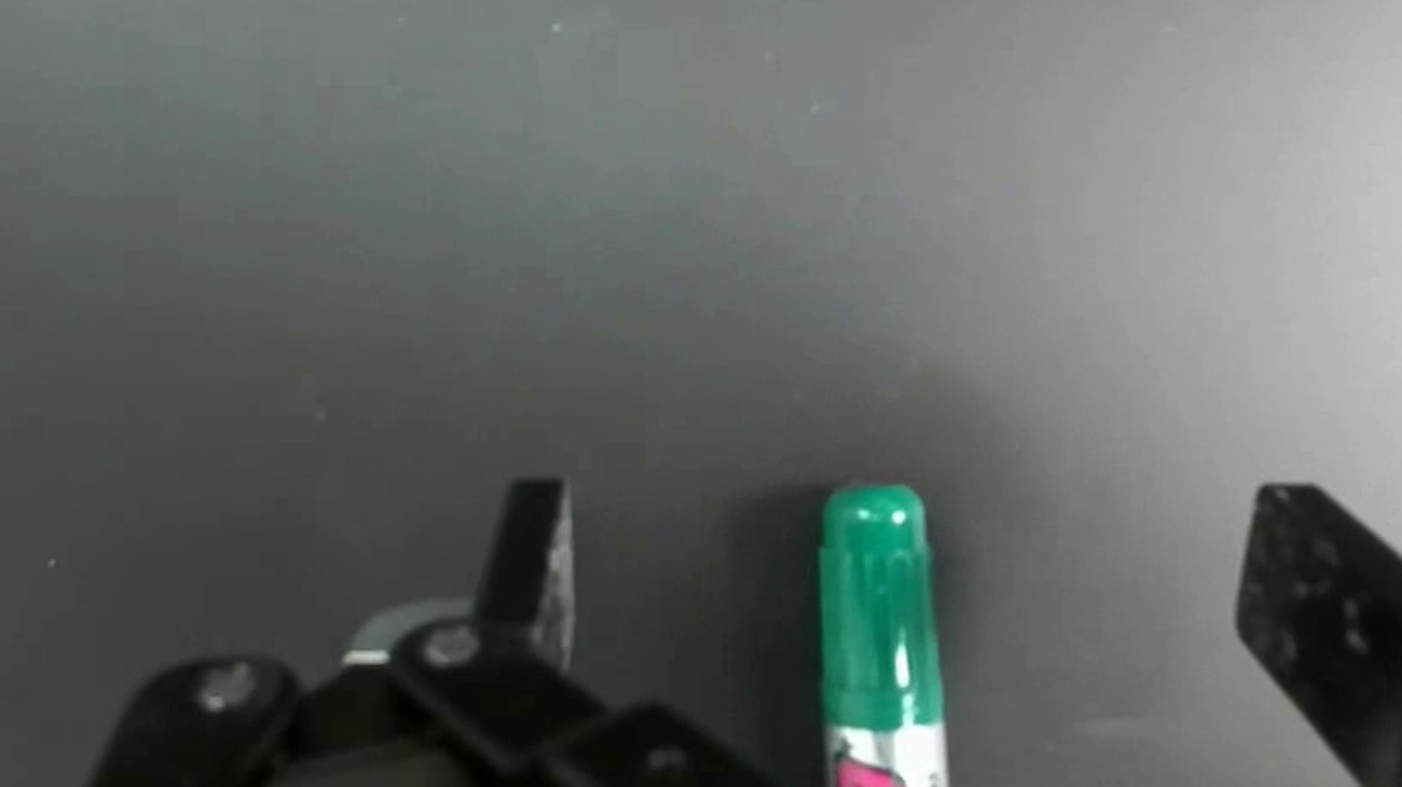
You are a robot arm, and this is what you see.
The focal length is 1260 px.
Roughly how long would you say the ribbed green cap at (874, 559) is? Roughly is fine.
34 millimeters

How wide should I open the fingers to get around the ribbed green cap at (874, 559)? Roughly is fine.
16 millimeters

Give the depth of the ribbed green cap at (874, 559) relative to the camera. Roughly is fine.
179 millimeters

